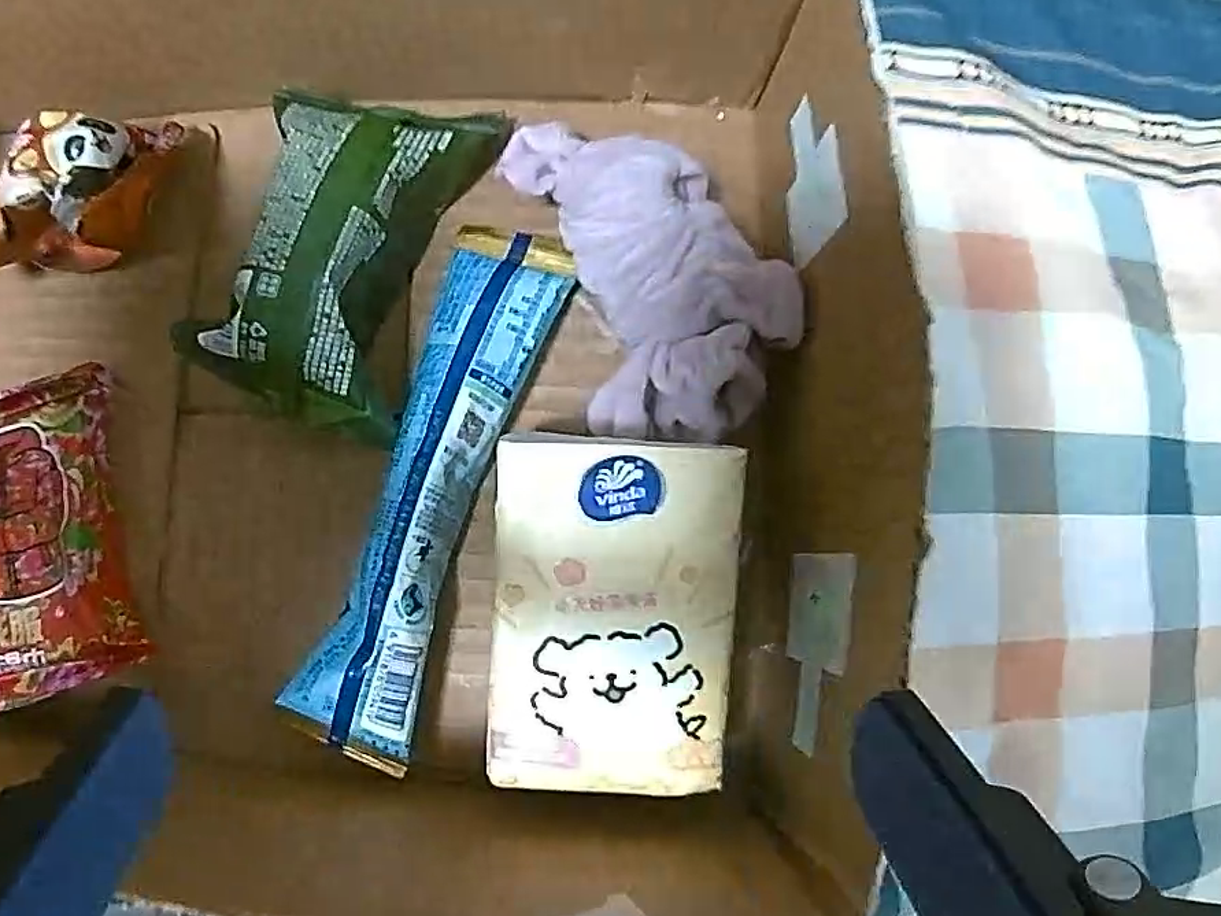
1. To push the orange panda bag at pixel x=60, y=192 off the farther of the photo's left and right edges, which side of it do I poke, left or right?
left
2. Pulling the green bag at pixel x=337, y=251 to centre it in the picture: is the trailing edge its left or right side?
left
